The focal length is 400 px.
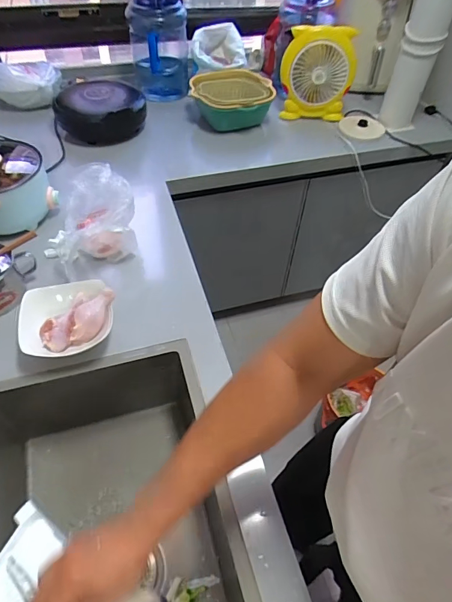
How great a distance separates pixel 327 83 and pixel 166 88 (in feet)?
1.96

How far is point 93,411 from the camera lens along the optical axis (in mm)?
880

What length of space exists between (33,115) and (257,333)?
120.1 cm

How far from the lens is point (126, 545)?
42.6cm

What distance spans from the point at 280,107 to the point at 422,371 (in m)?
1.38

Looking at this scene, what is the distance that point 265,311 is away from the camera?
6.304ft

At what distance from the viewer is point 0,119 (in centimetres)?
144.7

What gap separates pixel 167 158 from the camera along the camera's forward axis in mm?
1467

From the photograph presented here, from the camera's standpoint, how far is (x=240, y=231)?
1.49m

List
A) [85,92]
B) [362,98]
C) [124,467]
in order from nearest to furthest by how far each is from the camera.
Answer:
[124,467] < [85,92] < [362,98]

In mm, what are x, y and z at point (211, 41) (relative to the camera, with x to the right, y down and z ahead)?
(-58, -1072, 1657)

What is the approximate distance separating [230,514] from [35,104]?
1461 mm

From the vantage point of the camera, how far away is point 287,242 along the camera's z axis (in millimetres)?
1654

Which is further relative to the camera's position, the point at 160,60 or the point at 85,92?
the point at 160,60

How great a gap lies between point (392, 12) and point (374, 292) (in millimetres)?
1705

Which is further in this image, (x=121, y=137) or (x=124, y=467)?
(x=121, y=137)

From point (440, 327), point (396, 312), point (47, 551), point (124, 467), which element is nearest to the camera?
point (440, 327)

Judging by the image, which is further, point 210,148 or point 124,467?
point 210,148

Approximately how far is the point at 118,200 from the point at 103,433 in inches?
20.15

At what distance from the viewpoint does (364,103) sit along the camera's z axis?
5.798 feet

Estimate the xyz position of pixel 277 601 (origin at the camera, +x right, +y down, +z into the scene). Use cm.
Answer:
(7.4, 42.5, 56.7)

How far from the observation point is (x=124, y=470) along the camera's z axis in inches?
33.30

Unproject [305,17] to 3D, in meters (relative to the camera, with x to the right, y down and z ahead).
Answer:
(0.316, -1.135, 1.604)
